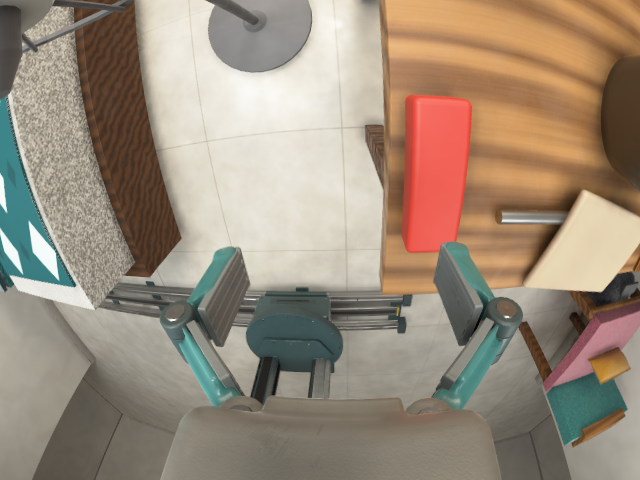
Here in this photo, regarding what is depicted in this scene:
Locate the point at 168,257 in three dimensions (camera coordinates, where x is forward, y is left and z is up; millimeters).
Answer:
(1265, 766, -88)

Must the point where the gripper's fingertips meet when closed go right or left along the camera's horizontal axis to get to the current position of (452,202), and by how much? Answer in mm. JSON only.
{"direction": "right", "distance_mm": 102}

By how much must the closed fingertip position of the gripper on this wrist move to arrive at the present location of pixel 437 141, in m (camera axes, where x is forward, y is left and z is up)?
(0.056, -0.080, 0.087)

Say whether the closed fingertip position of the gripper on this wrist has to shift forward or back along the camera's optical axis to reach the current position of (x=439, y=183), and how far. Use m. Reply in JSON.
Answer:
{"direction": "forward", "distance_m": 0.074}

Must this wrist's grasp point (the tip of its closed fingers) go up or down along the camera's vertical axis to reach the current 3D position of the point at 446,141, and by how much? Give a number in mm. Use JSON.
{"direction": "up", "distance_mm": 88}

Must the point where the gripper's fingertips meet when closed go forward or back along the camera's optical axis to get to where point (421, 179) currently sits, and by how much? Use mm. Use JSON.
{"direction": "forward", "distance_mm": 73}

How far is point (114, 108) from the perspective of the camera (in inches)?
26.32

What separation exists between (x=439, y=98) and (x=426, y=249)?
0.13m

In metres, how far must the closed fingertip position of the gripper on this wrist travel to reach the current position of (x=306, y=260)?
1.07

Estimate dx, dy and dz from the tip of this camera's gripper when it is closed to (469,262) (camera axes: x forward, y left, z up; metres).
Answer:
(-0.027, -0.055, 0.002)

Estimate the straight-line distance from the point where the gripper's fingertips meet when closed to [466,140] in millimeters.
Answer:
147

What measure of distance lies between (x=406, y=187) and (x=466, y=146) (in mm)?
64

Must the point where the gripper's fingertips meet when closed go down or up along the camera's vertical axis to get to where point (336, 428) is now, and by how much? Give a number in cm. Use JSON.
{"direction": "down", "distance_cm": 2.5}

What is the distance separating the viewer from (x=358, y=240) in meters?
1.13

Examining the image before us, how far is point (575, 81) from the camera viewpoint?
16.4 cm

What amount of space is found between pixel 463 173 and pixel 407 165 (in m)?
0.05

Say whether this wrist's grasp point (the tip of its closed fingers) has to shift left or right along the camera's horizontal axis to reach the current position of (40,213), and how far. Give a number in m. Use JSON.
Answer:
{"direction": "left", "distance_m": 0.758}

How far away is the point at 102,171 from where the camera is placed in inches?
27.02

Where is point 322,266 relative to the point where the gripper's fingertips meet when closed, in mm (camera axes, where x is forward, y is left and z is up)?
(1077, -1, -104)

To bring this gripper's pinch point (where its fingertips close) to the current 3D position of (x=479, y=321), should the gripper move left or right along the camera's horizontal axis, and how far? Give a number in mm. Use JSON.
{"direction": "right", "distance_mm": 54}
